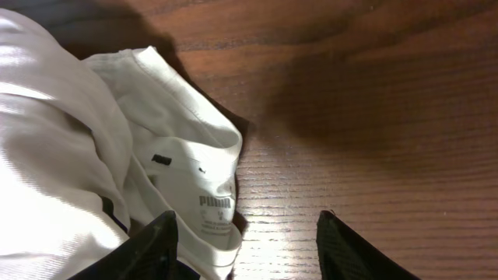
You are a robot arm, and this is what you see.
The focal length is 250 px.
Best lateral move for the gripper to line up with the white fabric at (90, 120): left.
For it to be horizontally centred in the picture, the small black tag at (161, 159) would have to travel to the right.
